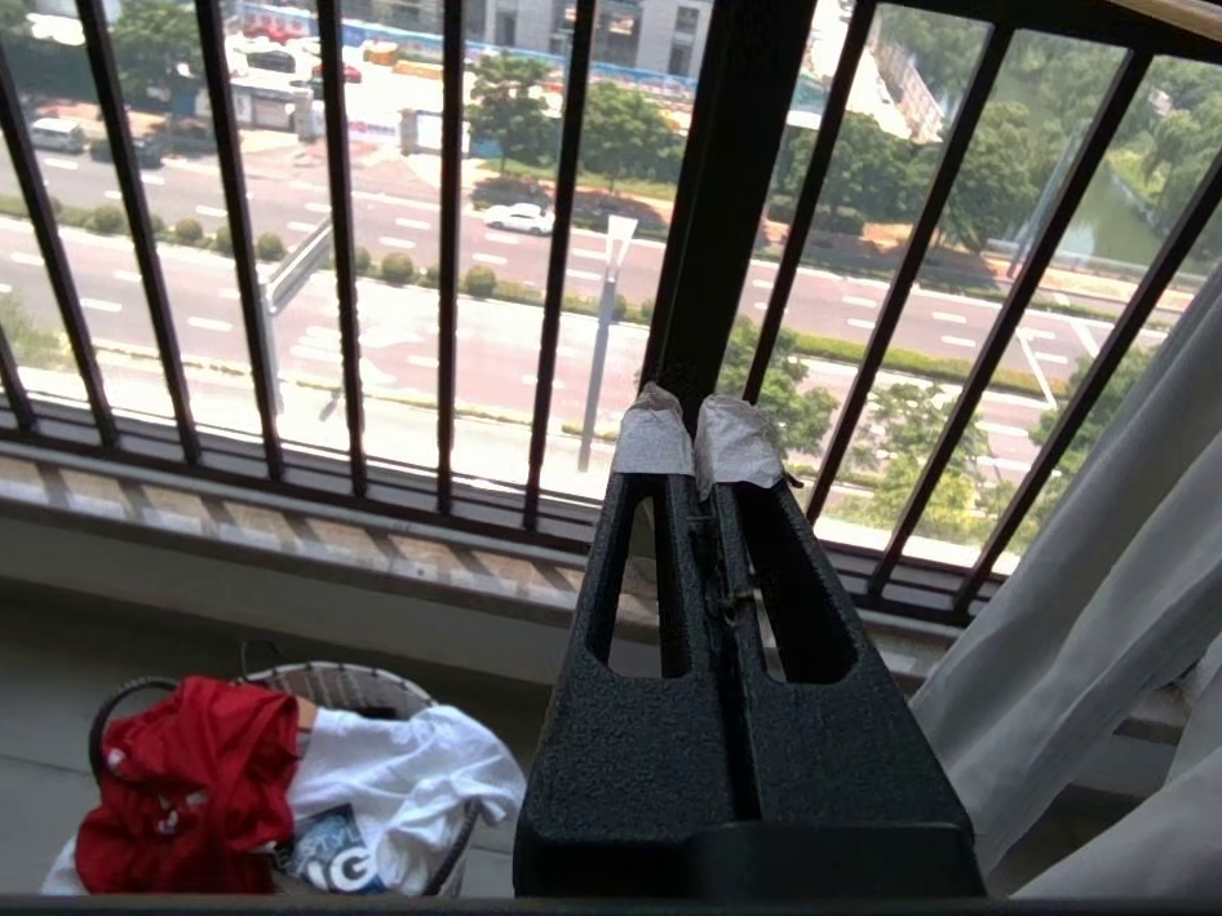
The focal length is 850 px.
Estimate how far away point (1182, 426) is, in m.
0.538
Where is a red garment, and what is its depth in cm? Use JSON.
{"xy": [198, 756], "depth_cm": 78.1}
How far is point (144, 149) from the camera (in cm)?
94.3
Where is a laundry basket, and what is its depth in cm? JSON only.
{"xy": [353, 687], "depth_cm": 98.0}
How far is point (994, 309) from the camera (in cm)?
93.2
